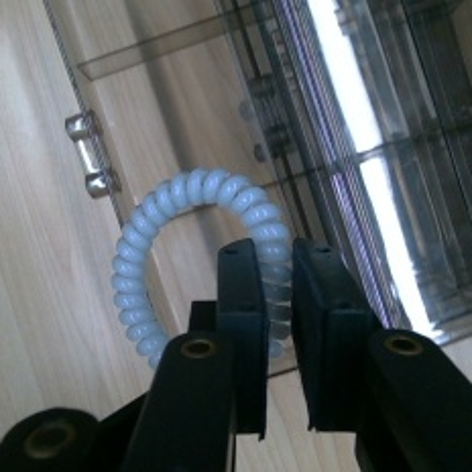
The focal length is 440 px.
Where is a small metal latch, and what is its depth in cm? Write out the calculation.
Pixel: (82, 125)
Edges: (78, 114), (105, 195)
Apparent size = √((105 - 78)² + (195 - 114)²) = 85 px
True size ≈ 3.4 cm
Depth = focal length · true size / apparent size = 440 · 3.4 / 85 = 17.6 cm
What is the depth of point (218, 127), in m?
0.27
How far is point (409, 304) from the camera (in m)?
0.18
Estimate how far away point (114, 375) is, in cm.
26.8
